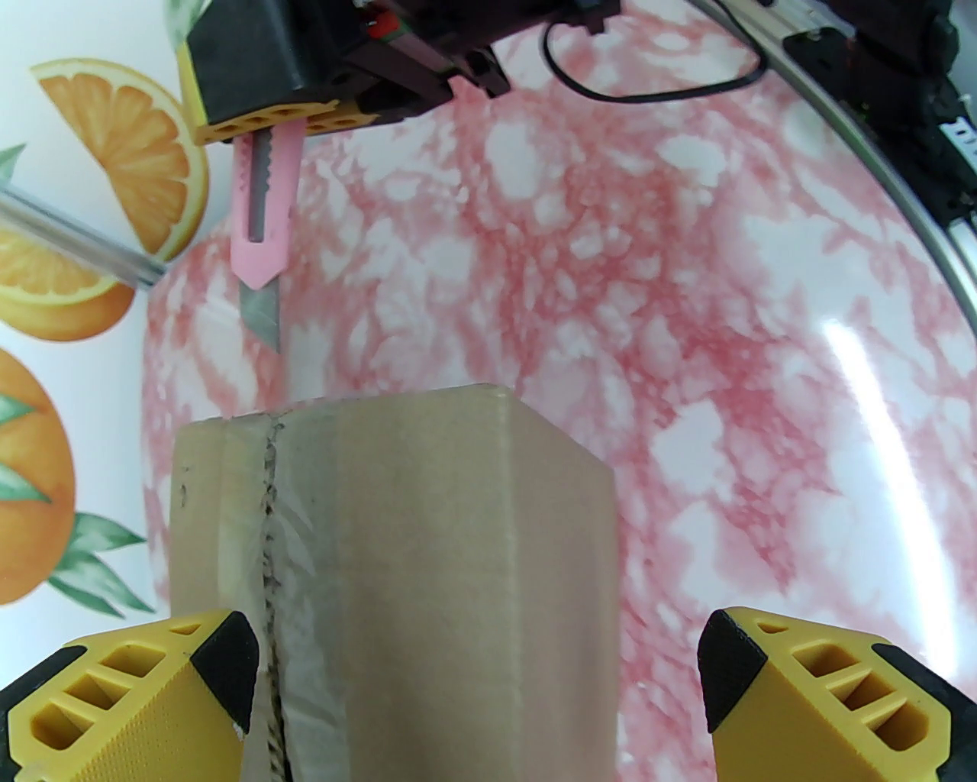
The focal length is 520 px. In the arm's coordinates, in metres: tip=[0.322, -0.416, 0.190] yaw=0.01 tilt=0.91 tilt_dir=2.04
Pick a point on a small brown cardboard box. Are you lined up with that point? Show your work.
Small brown cardboard box: at (415, 555)
Where the gripper would land, going straight down: (618, 580)
Gap right in the picture ≈ -0.022 m
Gap up in the picture ≈ 0.014 m
Picture right, in the arm's axes = (cos(yaw), sin(yaw)) = (cos(0.01), sin(0.01)) = (1.000, 0.010)
Picture up, in the arm's axes = (-sin(yaw), cos(yaw)) = (-0.010, 1.000)
Move = gap right × picture right + gap up × picture up = -0.022 × (1.000, 0.010) + 0.014 × (-0.010, 1.000) = (-0.022, 0.014) m
Target = tip + move = (0.322, -0.416) + (-0.022, 0.014) = (0.300, -0.402) m
Distance to move = √((-0.022)² + 0.014²) = 0.026 m
Lined up (within 0.02 m)? 0.026 ≥ 0.02, so no
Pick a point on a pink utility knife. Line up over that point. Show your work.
Pink utility knife: at (269, 153)
Where the gripper would land, going straight down: (618, 580)
Gap right in the picture ≈ -0.061 m
Gap up in the picture ≈ 0.136 m
Picture right, in the arm's axes = (cos(yaw), sin(yaw)) = (cos(0.01), sin(0.01)) = (1.000, 0.010)
Picture up, in the arm's axes = (-sin(yaw), cos(yaw)) = (-0.010, 1.000)
Move = gap right × picture right + gap up × picture up = -0.061 × (1.000, 0.010) + 0.136 × (-0.010, 1.000) = (-0.062, 0.135) m
Target = tip + move = (0.322, -0.416) + (-0.062, 0.135) = (0.260, -0.281) m
Distance to move = √((-0.062)² + 0.135²) = 0.149 m
Lined up before the move (within 0.02 m)? 0.149 ≥ 0.02, so no
